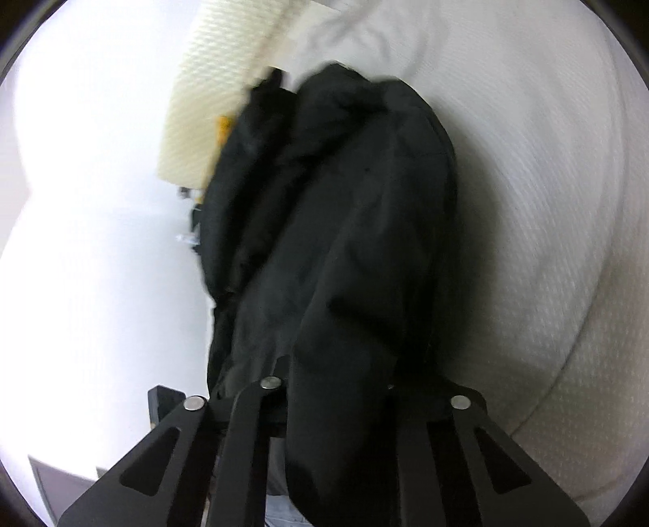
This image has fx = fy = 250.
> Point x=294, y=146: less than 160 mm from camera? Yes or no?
No
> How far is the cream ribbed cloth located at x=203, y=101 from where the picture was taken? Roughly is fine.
Approximately 897 mm
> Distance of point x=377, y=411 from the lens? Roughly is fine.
Approximately 72 mm
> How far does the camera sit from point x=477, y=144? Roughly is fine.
Approximately 139 mm
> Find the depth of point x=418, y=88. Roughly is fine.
Approximately 205 mm
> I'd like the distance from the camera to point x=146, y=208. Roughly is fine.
Approximately 1535 mm
